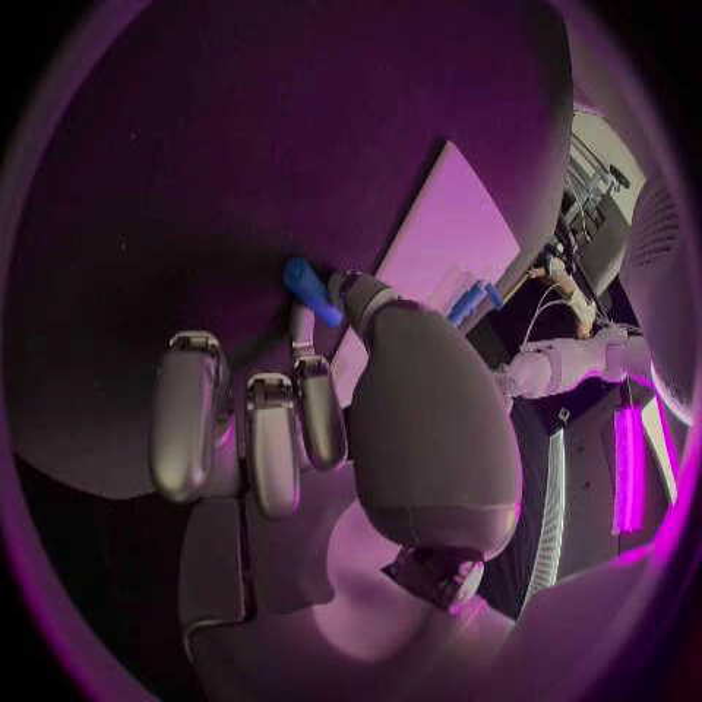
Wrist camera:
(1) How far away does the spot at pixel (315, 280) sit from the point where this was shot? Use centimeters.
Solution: about 10.8 centimeters
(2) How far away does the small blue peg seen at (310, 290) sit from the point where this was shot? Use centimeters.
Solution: about 10.8 centimeters
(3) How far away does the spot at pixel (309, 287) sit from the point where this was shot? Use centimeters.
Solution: about 10.5 centimeters
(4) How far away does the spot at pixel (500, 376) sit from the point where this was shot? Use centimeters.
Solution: about 39.6 centimeters
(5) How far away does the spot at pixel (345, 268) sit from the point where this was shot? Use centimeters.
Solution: about 12.3 centimeters
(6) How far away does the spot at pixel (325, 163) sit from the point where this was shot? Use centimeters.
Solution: about 6.8 centimeters
